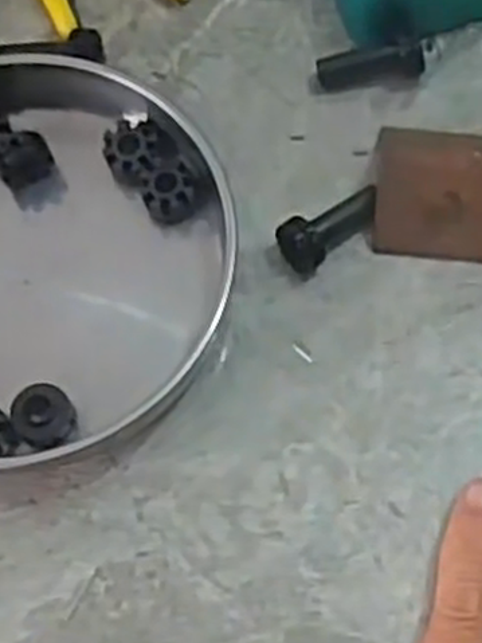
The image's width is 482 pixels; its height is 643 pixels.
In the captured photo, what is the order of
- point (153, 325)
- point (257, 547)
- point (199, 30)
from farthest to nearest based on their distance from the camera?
point (199, 30) > point (153, 325) > point (257, 547)

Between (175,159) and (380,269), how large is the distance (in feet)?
0.261

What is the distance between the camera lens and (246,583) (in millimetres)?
301

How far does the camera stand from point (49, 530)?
313 millimetres

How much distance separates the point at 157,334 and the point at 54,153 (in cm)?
7.7

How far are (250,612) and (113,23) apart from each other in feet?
0.736

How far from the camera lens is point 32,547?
0.311m

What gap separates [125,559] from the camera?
1.006 feet

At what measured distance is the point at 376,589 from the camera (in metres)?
0.297

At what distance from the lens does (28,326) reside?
1.106 ft

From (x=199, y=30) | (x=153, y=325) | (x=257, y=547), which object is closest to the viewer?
(x=257, y=547)

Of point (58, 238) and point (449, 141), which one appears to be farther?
point (58, 238)

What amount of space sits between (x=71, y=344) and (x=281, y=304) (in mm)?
71

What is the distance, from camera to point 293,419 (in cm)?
31.9

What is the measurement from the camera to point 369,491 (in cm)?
30.8

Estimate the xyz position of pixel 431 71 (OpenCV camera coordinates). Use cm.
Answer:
(6.9, -9.0, 36.5)

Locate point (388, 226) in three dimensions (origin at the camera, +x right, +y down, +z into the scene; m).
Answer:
(0.049, -0.032, 0.333)

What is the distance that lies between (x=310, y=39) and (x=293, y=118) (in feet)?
0.114

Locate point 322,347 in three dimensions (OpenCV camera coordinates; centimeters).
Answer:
(2.7, 0.9, 32.8)

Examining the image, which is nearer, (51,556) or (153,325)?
(51,556)

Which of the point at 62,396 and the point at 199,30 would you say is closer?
the point at 62,396

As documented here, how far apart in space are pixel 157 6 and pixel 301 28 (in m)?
0.056

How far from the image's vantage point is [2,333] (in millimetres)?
333
